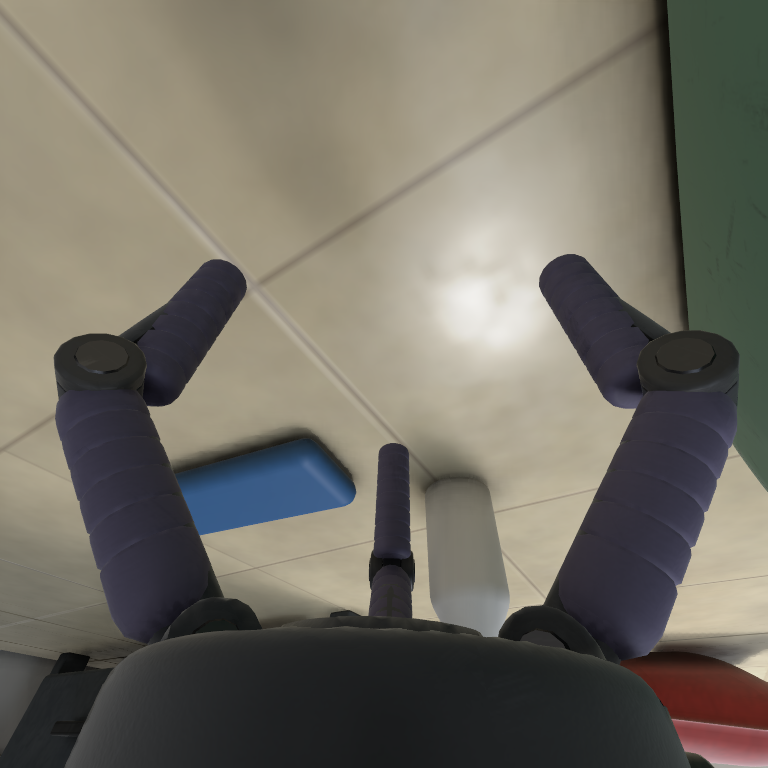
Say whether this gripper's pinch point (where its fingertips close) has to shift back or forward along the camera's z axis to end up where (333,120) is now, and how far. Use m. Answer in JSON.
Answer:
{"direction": "forward", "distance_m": 0.045}

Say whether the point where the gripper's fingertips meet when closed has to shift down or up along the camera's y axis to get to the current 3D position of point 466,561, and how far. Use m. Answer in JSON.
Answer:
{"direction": "down", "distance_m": 0.165}

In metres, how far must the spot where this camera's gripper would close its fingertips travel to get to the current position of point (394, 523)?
0.064

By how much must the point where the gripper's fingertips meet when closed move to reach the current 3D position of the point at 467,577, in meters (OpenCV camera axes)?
(0.067, 0.173, 0.178)

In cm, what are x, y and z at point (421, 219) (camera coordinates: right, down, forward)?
(2.1, -9.2, 20.5)

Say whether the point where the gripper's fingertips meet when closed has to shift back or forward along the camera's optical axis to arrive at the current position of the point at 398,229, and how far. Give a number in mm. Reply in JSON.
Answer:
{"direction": "forward", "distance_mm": 79}

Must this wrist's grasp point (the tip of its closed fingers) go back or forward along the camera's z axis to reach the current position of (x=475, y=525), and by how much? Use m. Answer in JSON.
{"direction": "forward", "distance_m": 0.210}

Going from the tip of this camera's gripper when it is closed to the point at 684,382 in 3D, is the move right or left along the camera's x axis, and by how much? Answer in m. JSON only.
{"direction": "right", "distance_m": 0.047}

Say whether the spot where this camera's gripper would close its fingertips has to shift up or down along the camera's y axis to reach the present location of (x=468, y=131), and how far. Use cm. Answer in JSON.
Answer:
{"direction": "up", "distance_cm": 10.9}

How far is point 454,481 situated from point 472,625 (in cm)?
12.3

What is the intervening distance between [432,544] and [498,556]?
6.0 centimetres

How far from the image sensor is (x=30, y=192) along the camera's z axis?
7.94 inches

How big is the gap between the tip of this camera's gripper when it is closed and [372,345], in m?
0.139

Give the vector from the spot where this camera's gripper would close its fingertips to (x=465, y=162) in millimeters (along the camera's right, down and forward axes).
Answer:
(38, -100, 55)

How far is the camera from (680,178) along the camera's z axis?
0.168 m

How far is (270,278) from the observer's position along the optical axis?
0.763 feet

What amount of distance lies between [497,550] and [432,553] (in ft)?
0.194

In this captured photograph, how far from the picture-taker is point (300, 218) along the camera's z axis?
0.206m

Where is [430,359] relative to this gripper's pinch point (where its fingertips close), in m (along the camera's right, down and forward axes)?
(0.032, -0.007, 0.145)

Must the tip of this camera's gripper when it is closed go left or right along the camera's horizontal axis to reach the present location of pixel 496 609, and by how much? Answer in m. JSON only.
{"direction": "right", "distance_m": 0.089}
